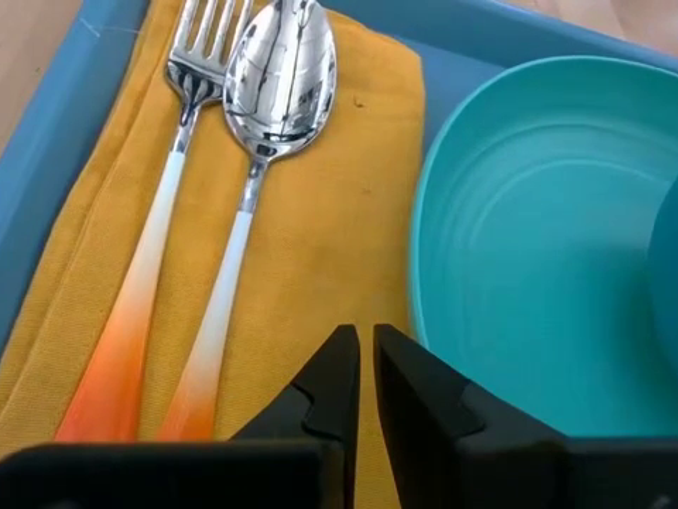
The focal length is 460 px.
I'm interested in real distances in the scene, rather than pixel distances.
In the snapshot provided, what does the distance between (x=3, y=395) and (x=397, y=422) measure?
9.8cm

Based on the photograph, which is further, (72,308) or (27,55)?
(27,55)

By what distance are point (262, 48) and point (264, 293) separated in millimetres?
88

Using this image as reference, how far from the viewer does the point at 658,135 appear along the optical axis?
0.224 metres

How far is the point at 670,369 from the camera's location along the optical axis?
17.3 centimetres

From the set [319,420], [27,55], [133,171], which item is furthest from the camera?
[27,55]

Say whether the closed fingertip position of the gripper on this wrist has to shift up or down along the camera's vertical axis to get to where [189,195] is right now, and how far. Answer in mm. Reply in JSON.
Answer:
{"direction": "up", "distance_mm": 39}

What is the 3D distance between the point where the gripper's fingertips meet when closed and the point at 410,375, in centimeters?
3.2

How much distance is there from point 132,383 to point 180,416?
0.015 metres

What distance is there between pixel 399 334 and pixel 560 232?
0.123 metres

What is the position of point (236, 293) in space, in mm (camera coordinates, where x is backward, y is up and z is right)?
(-140, -12, -32)

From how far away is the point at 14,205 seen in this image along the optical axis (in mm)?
121

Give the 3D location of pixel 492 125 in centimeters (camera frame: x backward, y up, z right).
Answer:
(-18.8, 5.2, 6.2)

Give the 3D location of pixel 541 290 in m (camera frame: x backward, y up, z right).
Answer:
(-0.174, -0.014, 0.076)

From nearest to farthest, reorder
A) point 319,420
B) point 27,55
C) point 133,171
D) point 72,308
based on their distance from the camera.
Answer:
point 319,420 → point 72,308 → point 133,171 → point 27,55

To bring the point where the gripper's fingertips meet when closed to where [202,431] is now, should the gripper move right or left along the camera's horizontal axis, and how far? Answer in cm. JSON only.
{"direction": "left", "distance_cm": 4.1}

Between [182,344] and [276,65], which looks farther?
[276,65]

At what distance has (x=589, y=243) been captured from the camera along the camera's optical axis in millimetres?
194

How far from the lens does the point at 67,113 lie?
0.139 m

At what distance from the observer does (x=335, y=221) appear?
0.162 m

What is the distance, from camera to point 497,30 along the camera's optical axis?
228 millimetres

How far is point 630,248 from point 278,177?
0.153 meters

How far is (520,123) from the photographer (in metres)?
0.201

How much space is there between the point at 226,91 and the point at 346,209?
0.061 metres

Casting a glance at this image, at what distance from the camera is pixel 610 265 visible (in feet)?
0.630

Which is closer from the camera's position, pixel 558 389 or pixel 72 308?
pixel 72 308

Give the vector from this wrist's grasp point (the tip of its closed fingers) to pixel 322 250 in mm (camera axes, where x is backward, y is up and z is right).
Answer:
(-45, 21, -11)
